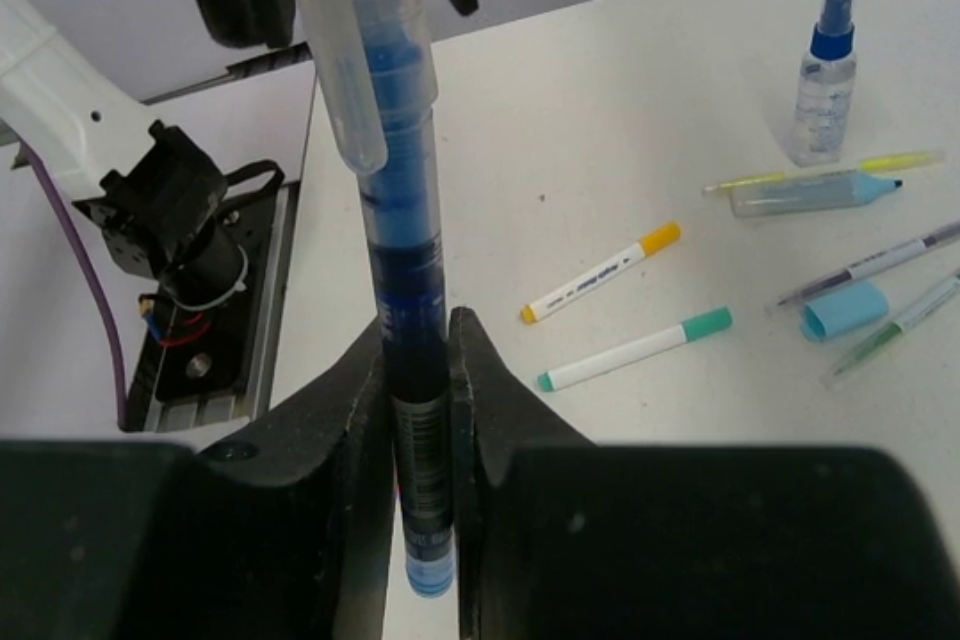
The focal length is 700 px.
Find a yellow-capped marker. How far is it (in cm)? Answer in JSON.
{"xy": [650, 243], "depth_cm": 47.4}
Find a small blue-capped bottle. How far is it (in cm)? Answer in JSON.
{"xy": [829, 63], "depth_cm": 42.1}
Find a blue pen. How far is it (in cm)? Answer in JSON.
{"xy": [848, 188], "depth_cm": 45.4}
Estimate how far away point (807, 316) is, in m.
0.409
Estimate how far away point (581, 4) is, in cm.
68.8
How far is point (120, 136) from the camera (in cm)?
42.7
